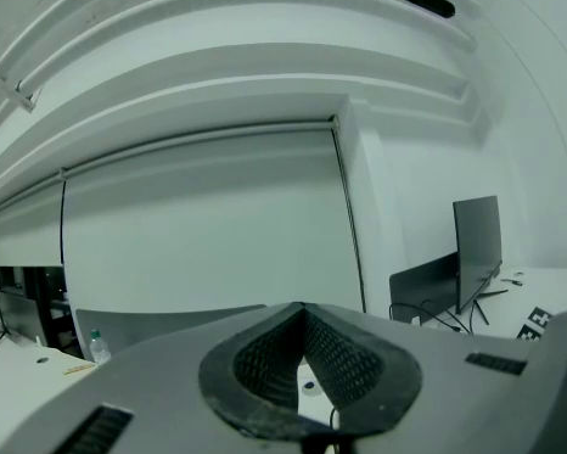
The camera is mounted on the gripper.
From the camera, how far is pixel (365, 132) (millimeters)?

around 677 mm

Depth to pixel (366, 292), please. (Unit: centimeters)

around 79.8 cm

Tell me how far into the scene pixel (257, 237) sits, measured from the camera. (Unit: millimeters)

around 822 mm

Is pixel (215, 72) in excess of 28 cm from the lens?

yes

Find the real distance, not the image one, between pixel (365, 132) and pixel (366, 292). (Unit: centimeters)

around 73.9 cm

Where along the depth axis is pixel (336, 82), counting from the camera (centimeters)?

around 67.4 cm

